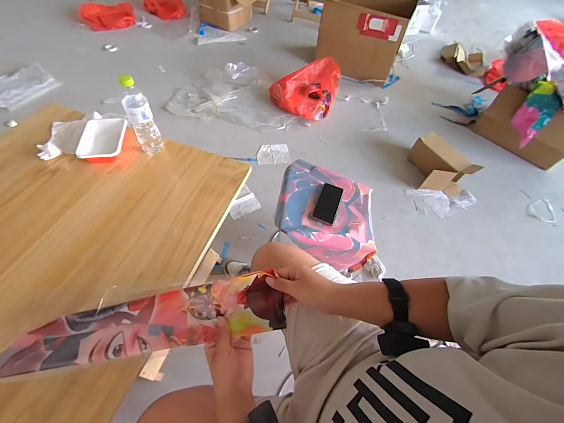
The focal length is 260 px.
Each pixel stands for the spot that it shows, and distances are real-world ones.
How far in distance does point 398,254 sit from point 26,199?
1372mm

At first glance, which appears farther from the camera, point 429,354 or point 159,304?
point 159,304

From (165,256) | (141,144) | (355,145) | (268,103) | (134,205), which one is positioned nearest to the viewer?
(165,256)

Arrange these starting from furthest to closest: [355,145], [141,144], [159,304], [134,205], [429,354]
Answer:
[355,145], [141,144], [134,205], [159,304], [429,354]

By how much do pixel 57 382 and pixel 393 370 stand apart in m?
0.582

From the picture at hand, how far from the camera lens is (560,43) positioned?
5.092 ft

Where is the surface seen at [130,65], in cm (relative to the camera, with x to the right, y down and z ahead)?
(-115.4, -111.0, 195.3)

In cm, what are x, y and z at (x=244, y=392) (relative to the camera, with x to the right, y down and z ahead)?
(-6.3, 30.0, 42.6)

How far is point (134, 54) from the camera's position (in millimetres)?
2062

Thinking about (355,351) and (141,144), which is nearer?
(355,351)

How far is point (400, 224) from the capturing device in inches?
51.67

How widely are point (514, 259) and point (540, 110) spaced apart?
70.2 cm

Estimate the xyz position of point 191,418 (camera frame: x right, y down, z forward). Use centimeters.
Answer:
(-15.7, 35.9, 44.5)

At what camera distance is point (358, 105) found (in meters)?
1.777

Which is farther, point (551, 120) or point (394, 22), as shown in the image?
point (394, 22)

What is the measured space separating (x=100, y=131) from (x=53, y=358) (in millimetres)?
640

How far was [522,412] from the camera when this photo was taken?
0.208 metres

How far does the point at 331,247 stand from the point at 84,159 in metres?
0.782

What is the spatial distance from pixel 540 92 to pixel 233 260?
1612 mm

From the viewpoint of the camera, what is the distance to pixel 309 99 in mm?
1686

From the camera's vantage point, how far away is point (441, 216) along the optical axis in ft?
4.280

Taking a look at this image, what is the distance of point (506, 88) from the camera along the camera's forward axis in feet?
4.364

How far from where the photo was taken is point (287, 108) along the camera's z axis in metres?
1.699
